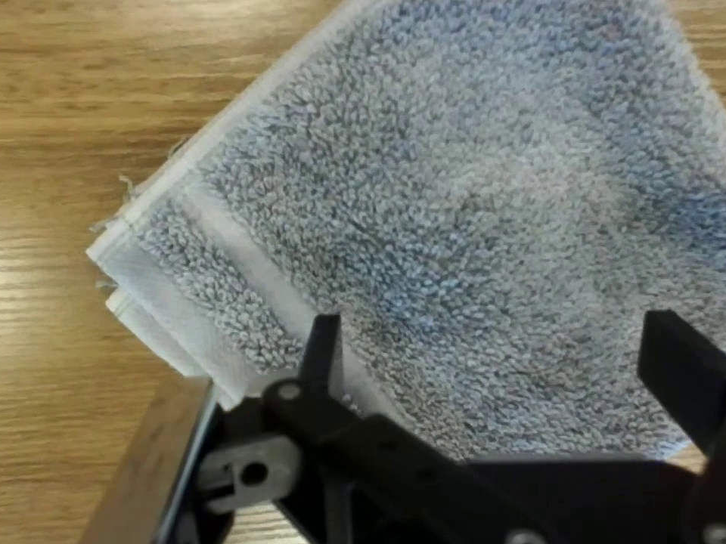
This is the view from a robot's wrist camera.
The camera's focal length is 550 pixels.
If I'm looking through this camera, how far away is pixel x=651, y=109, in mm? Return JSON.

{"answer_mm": 158}

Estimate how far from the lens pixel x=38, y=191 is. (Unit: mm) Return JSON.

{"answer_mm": 177}

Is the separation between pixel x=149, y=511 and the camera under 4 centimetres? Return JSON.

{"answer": false}

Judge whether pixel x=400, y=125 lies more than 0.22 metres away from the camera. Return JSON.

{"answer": false}

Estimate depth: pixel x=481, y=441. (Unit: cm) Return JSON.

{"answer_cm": 18.6}

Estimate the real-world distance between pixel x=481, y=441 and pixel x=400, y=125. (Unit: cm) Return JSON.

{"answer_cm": 10.8}

